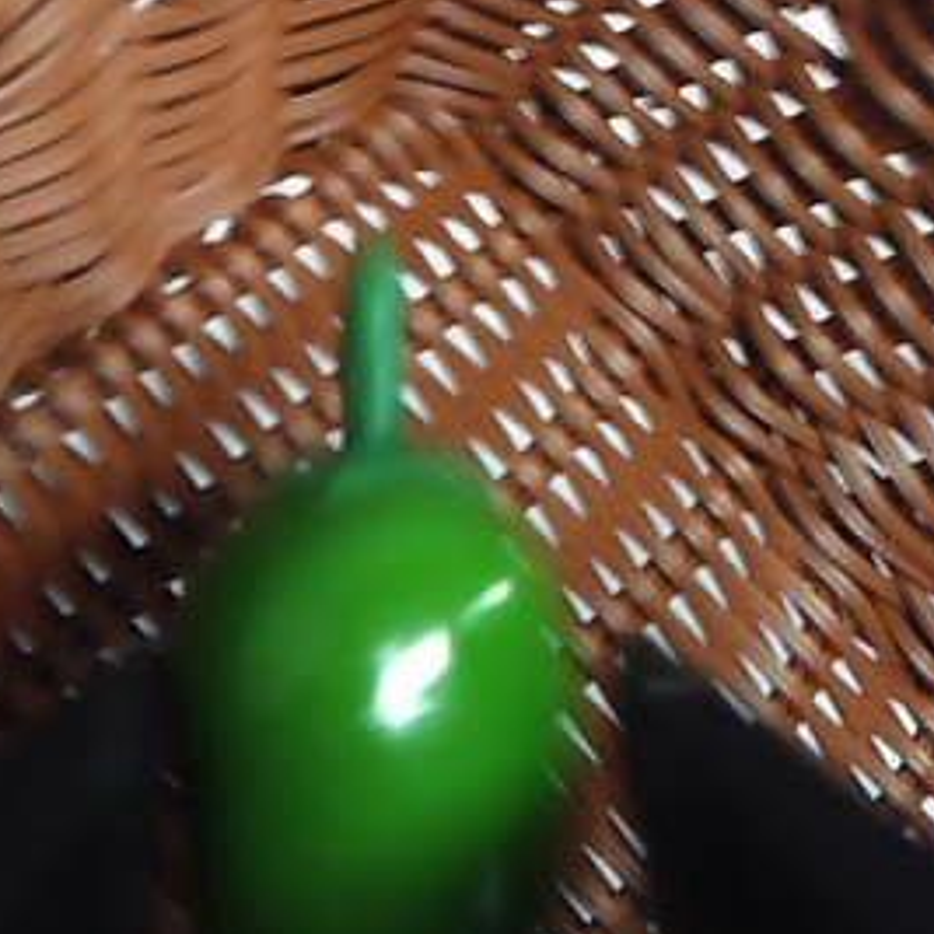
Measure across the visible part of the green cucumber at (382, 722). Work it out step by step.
Actual span ≈ 3.2 cm
Opposite edges: (187, 722), (575, 722)
Span in pixels = 575 − 187 = 388 px
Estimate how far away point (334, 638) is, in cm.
11.9
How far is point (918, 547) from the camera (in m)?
0.25
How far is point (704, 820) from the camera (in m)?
0.10
